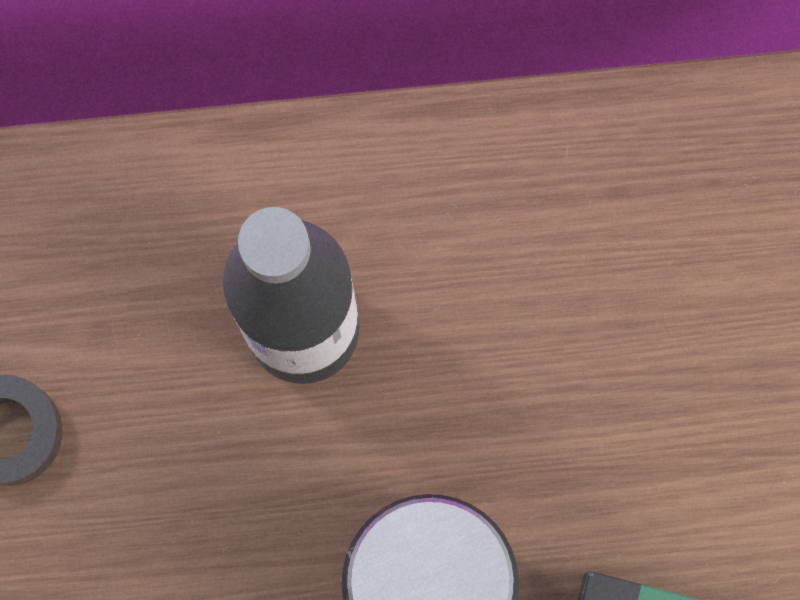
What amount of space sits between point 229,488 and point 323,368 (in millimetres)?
86

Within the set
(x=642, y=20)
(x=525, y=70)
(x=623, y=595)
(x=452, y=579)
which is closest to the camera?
(x=452, y=579)

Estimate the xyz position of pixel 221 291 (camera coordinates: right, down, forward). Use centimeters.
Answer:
(-9.5, -0.5, 113.5)

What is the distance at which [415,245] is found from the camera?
1.138 meters

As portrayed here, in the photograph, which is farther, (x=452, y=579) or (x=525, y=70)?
(x=525, y=70)

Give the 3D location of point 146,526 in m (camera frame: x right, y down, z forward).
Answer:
(-0.133, 0.119, 1.113)

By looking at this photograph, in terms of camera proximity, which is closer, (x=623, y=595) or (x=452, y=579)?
(x=452, y=579)

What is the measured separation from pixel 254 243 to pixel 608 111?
312 millimetres

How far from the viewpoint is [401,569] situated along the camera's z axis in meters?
0.981

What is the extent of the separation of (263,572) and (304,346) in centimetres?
16.2

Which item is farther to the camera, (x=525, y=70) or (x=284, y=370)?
(x=525, y=70)

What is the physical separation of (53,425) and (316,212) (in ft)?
0.590

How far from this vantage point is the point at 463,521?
3.228ft

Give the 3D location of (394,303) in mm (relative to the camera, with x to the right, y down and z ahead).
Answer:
(-3, 2, 1133)

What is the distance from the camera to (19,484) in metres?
1.117

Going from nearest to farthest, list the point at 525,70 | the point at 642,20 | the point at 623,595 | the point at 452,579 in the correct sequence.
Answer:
the point at 452,579
the point at 623,595
the point at 642,20
the point at 525,70

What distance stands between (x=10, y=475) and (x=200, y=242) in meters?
0.159

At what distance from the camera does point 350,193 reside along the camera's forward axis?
3.751ft

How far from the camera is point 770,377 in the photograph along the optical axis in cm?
112.4

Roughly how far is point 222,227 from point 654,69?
0.818ft

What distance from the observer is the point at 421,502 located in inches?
38.81

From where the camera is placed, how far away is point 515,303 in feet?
3.714

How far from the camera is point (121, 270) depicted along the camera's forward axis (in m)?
1.137
